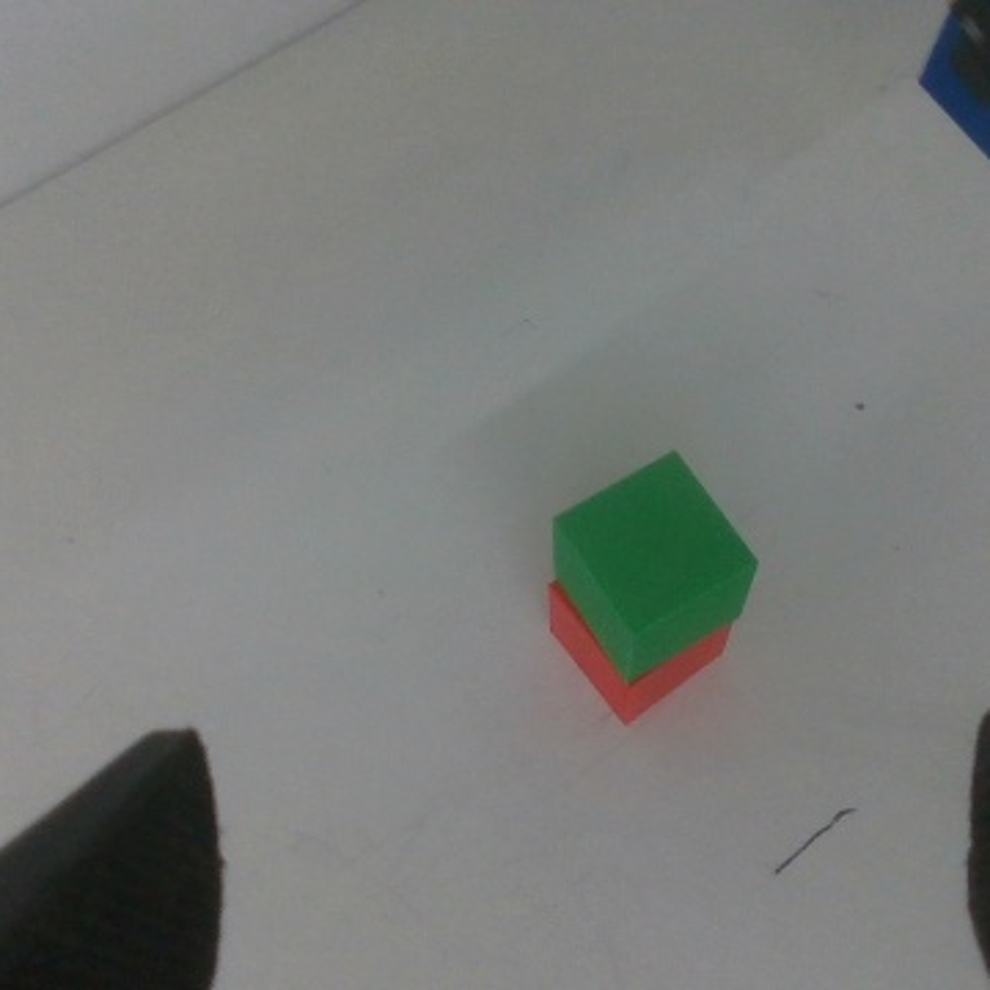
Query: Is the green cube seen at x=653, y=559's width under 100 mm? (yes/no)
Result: yes
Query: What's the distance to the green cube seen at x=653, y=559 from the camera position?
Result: roughly 39.8 cm
